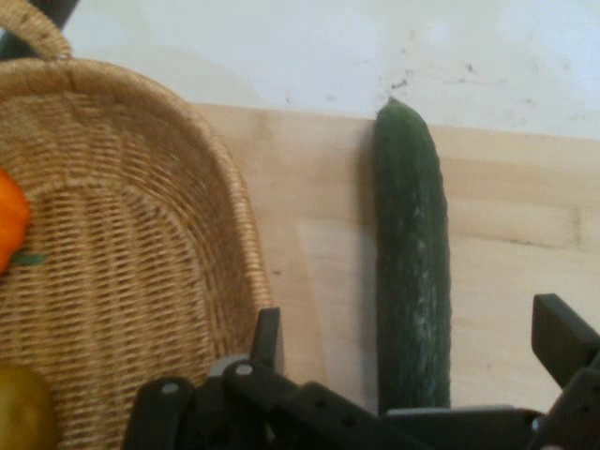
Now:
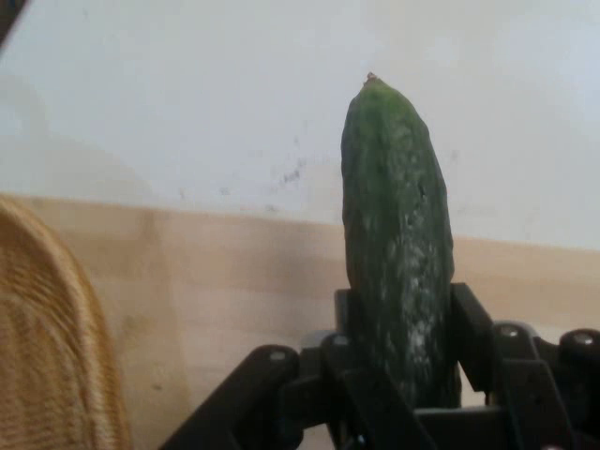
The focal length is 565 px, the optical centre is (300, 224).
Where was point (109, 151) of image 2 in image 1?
[213, 56]
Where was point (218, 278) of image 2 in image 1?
[332, 176]
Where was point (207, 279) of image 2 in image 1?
[321, 176]
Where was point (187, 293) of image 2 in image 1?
[302, 189]
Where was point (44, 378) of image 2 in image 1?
[167, 260]
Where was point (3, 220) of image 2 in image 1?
[142, 99]
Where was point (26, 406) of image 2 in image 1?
[151, 285]
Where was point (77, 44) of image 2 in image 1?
out of view
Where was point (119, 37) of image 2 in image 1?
out of view
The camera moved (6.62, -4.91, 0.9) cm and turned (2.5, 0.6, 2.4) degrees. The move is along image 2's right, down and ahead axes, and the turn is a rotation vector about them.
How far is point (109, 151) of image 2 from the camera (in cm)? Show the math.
Match in image 1: (213, 56)
Lens distortion: small
With the camera's turn undone = (213, 56) rotated by (-2.5, -0.6, -2.4) degrees = (202, 86)
Shift in x = 202 - 109 = 93 px
Pixels from centre = 202 - 300 = -98 px
Depth = (focal length * move right - pixels from centre * move ahead) / shift = (565 * 6.62 - (-98) * 0.9) / 93 = (3740.3 - (-88.2)) / 93 = 3828.5 / 93 = 41.2 cm
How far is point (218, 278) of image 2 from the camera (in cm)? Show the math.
Match in image 1: (332, 176)
Lens distortion: small
With the camera's turn undone = (332, 176) rotated by (-2.5, -0.6, -2.4) degrees = (324, 200)
Shift in x = 324 - 218 = 106 px
Pixels from centre = 324 - 300 = 24 px
Depth = (focal length * move right - pixels from centre * move ahead) / shift = (565 * 6.62 - 24 * 0.9) / 106 = (3740.3 - 21.6) / 106 = 3718.7 / 106 = 35.1 cm
